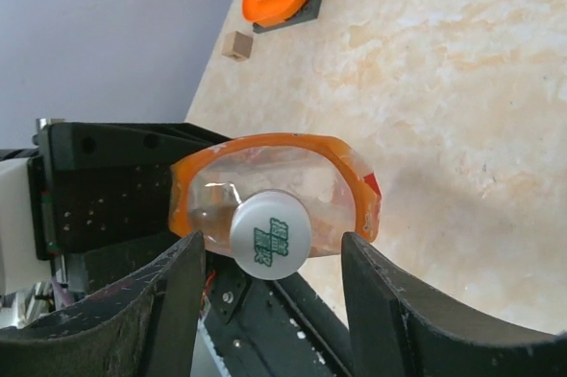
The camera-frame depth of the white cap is 0.149 m.
